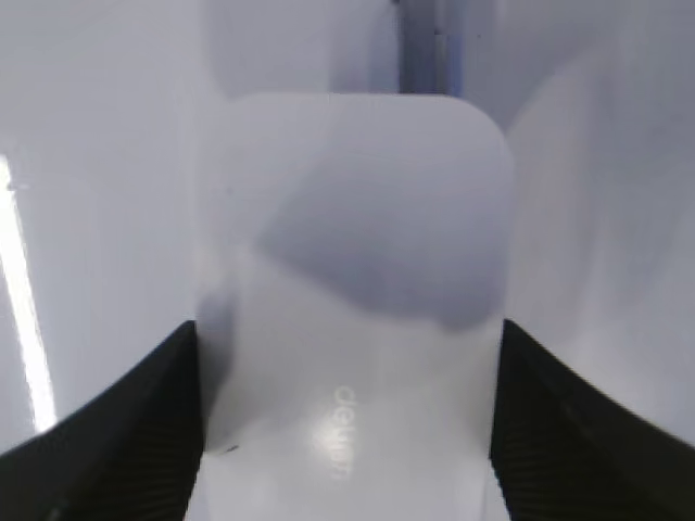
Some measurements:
The spot at (515, 477) appears at a camera distance of 9.9cm.
The eraser at (357, 270) appears at a camera distance of 10.2cm.
The spot at (472, 185) appears at a camera distance of 10.1cm.
The spot at (167, 240) appears at a camera distance of 17.3cm.
The spot at (639, 278) appears at a camera distance of 18.0cm.
The spot at (265, 464) appears at a camera distance of 11.1cm.
